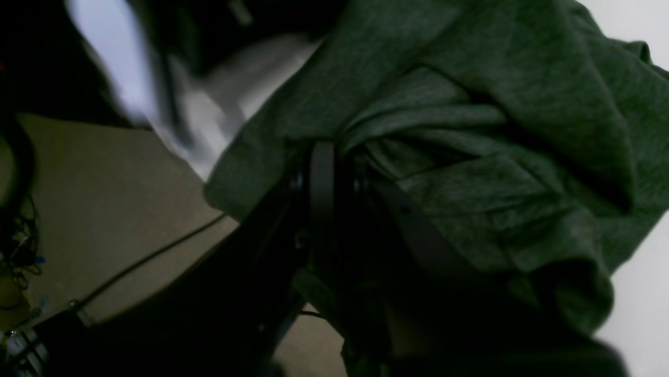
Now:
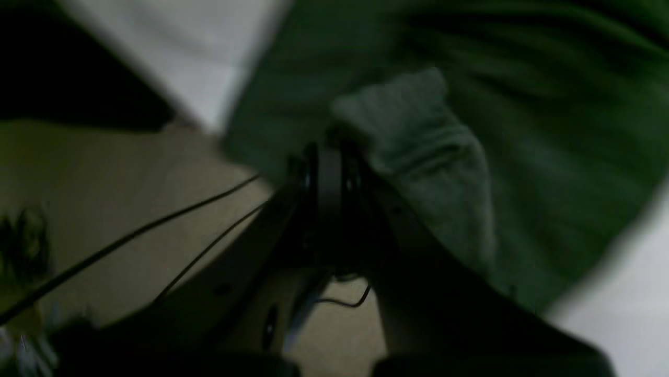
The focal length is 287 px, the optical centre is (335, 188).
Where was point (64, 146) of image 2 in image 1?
[58, 135]
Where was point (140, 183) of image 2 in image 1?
[134, 177]
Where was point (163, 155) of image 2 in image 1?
[157, 151]
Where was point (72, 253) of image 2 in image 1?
[62, 242]
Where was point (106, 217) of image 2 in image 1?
[98, 208]
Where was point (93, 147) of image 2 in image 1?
[87, 138]
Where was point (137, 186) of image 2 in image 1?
[130, 179]
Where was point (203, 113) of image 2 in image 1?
[192, 161]
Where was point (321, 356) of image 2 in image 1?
[304, 356]
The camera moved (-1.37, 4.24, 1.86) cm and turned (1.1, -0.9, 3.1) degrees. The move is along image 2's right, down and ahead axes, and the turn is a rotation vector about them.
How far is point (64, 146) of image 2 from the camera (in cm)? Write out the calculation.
In image 1: (58, 135)
Lens distortion: small
With the camera's turn undone = (58, 135) rotated by (-1.1, 0.9, -3.1) degrees = (65, 156)
Disparity in y = 156 − 146 = 10 px
Pixels from centre = 156 − 188 = -32 px
Depth = (focal length × move down − pixels from centre × move ahead) ÷ disparity = (287 × 4.24 − (-32) × 1.86) ÷ 10 = (1216.88 − (-59.52)) ÷ 10 = 1276.4 ÷ 10 = 127.6 cm
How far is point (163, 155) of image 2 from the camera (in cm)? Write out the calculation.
In image 1: (157, 151)
Lens distortion: small
With the camera's turn undone = (157, 151) rotated by (-1.1, 0.9, -3.1) degrees = (162, 166)
Disparity in y = 166 − 155 = 11 px
Pixels from centre = 166 − 188 = -22 px
Depth = (focal length × move down − pixels from centre × move ahead) ÷ disparity = (287 × 4.24 − (-22) × 1.86) ÷ 11 = (1216.88 − (-40.92)) ÷ 11 = 1257.8 ÷ 11 = 114.3 cm
